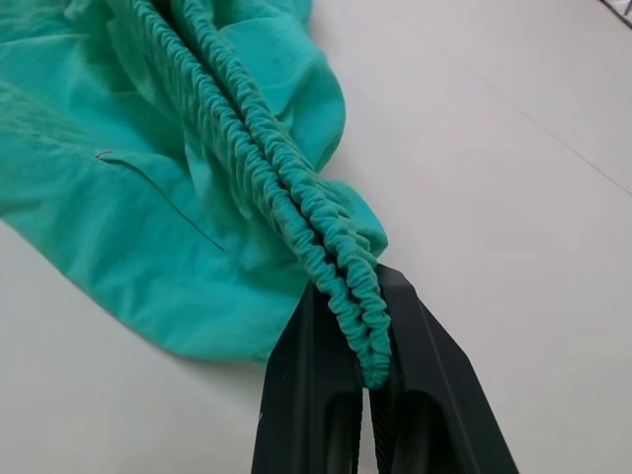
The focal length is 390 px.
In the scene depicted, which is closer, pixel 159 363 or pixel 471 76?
pixel 159 363

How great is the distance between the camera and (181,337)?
14.1 cm

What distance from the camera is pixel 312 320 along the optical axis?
0.07 meters

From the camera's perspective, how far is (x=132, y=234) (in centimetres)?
15.2

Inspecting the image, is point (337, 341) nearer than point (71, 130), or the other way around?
point (337, 341)

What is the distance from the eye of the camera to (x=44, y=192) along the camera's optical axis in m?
0.15

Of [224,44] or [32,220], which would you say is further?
[32,220]

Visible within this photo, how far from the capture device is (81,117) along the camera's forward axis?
0.551ft

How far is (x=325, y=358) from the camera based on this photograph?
6.0cm

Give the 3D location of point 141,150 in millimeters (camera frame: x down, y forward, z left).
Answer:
(-37, 164, 72)

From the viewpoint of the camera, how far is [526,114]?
11.40 inches

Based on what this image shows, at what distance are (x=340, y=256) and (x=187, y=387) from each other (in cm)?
11.3

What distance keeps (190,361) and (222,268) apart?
1.52 inches

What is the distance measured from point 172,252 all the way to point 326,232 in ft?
0.34

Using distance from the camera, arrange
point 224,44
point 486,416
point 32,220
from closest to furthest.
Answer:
1. point 486,416
2. point 224,44
3. point 32,220

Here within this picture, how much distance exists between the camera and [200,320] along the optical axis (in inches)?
5.56

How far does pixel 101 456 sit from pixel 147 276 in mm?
65

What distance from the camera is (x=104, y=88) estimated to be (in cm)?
17.1

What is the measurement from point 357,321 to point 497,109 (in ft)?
0.91

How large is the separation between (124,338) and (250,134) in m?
0.12

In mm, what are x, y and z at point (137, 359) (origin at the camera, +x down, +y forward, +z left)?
(49, 154, 69)

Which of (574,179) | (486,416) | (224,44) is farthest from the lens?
(574,179)

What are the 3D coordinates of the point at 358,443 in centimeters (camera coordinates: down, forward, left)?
(3.3, 6.1, -0.8)
